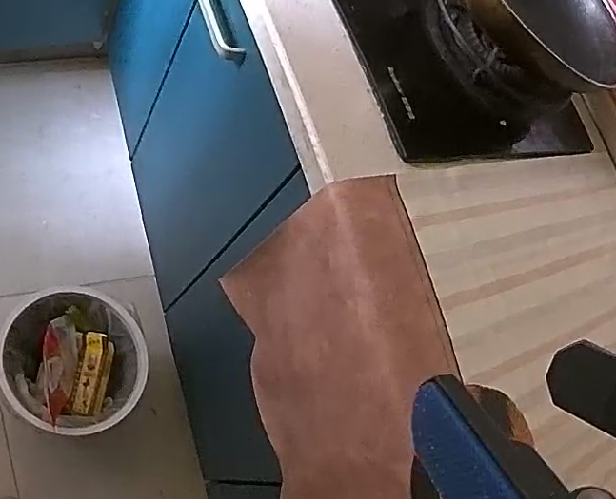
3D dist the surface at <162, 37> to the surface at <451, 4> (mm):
517
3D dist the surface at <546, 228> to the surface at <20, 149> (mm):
1114
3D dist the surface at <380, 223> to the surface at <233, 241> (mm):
299
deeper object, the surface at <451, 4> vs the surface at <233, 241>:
surface at <233, 241>
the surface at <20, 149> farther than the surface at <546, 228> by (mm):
515
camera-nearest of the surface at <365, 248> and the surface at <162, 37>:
surface at <365, 248>
